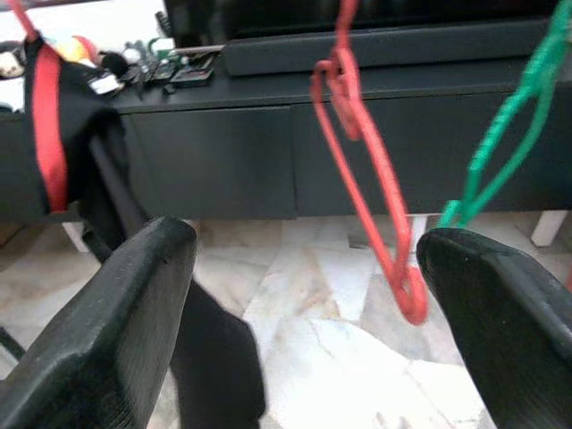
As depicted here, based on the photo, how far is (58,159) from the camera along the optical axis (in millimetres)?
277

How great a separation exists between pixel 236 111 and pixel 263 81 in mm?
118

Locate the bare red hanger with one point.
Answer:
(366, 179)

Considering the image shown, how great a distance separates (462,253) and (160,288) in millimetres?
66

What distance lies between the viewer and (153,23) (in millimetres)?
1076

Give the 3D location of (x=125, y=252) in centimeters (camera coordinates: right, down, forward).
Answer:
(-3.4, 0.8, 7.3)

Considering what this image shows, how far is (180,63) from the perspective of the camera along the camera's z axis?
3.359 feet

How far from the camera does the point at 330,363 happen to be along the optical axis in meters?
0.873

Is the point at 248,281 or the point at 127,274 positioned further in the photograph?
the point at 248,281

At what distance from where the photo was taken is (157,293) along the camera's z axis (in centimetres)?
7.1

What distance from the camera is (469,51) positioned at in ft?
2.781

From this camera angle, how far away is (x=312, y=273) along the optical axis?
1.102m

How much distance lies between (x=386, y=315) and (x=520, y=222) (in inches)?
23.88

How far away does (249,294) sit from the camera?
3.455 feet

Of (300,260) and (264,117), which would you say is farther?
(300,260)

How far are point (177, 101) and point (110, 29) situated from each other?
1.645ft

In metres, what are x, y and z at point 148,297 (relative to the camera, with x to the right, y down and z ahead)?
(-0.027, 0.016, 0.067)

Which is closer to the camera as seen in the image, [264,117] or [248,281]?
[264,117]
